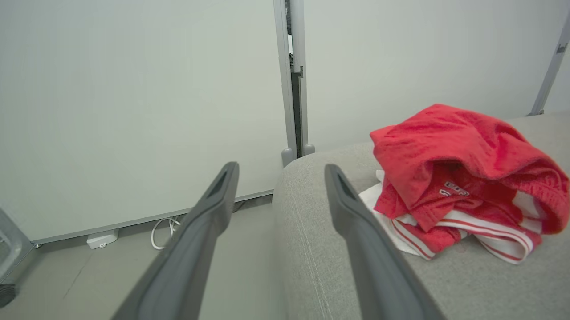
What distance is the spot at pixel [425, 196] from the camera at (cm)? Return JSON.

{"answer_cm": 20.5}

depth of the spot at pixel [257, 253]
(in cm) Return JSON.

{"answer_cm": 67.5}

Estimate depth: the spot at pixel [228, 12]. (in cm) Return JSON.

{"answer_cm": 53.2}

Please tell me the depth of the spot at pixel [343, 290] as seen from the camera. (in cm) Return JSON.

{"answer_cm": 22.1}

